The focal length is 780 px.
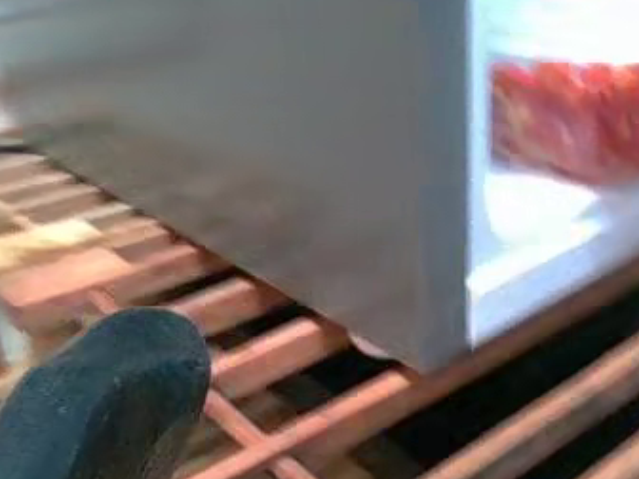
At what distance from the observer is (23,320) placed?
1.074 feet

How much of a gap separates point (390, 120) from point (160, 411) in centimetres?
14.7

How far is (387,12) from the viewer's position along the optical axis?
0.203 metres

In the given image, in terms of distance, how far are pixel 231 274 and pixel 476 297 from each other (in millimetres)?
139

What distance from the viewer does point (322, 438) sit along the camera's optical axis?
0.769 feet

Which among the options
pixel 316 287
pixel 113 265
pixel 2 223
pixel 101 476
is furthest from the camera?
pixel 2 223

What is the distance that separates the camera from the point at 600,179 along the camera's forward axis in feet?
0.940

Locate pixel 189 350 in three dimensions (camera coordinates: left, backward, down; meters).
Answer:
(0.016, -0.093, 0.014)

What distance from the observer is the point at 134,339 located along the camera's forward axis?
0.280 ft

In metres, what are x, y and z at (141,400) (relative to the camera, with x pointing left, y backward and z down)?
(0.018, -0.078, 0.016)

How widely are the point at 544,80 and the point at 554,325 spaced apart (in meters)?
0.094

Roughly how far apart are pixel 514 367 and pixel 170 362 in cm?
21.8

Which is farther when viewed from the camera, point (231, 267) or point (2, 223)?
point (2, 223)

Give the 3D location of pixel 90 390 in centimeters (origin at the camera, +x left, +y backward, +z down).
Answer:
(2.1, -7.1, 1.4)

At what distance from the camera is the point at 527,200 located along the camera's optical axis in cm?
28.0

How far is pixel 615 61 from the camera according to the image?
0.286 metres

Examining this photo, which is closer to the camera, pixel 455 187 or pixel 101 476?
pixel 101 476

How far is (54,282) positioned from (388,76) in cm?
19.7

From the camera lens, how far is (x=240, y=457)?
0.226m

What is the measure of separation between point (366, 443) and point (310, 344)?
0.051 metres

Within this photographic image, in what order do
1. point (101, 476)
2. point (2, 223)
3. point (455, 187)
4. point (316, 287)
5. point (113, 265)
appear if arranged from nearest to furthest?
point (101, 476) → point (455, 187) → point (316, 287) → point (113, 265) → point (2, 223)

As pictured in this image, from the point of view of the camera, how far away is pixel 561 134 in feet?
0.946

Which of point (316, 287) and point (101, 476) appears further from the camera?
point (316, 287)
